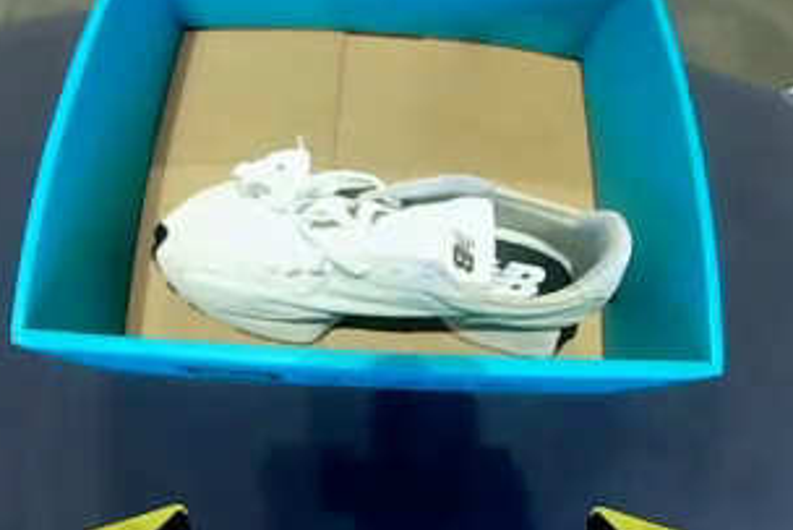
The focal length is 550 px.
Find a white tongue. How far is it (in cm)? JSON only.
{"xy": [449, 236], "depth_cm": 29.2}
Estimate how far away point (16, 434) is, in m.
0.345
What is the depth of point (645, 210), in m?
0.340
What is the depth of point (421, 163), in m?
0.408
